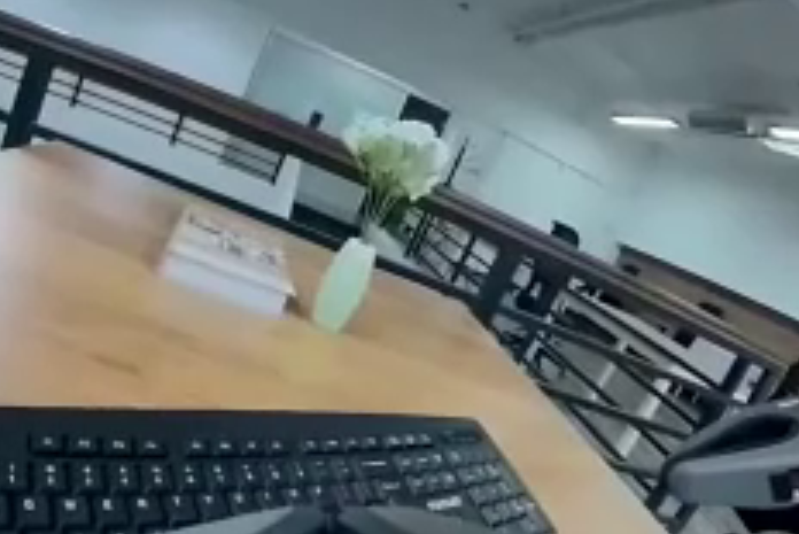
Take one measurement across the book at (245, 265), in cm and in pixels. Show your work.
True span ≈ 17.0 cm
Endpoints: (174, 237), (292, 284)
Span in pixels = sqrt((292 - 174)^2 + (284 - 237)^2) = 127 px
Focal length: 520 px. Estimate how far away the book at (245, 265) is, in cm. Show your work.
Depth = focal length * true span / span in pixels = 520 * 17.0 / 127 = 69.6 cm
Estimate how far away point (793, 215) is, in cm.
490.1
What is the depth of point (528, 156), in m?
6.671
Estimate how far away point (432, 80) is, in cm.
624.3
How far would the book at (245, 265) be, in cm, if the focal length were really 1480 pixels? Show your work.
Depth = focal length * true span / span in pixels = 1480 * 17.0 / 127 = 198.1 cm
